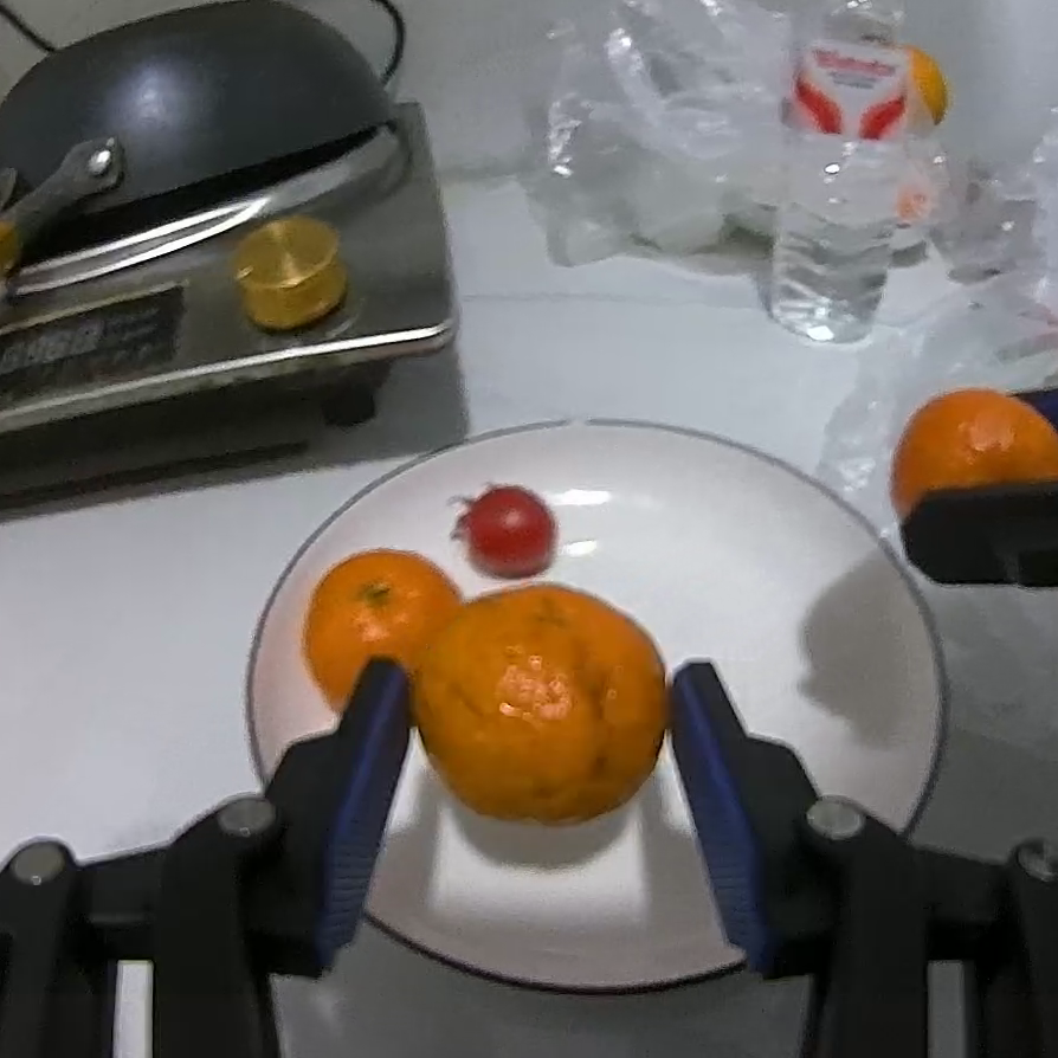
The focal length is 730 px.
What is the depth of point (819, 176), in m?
0.30
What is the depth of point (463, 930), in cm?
12.8
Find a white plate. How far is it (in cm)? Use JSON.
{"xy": [720, 549], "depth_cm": 22.4}
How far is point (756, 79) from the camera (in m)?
0.32
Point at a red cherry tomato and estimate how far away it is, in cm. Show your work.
Pixel: (510, 533)
Endpoints: (458, 521), (555, 542)
Apparent span = √((555 - 458)² + (542 - 521)²) = 99 px
True span ≈ 2.9 cm
Depth = focal length · true span / apparent span = 730 · 2.9 / 99 = 21.4 cm
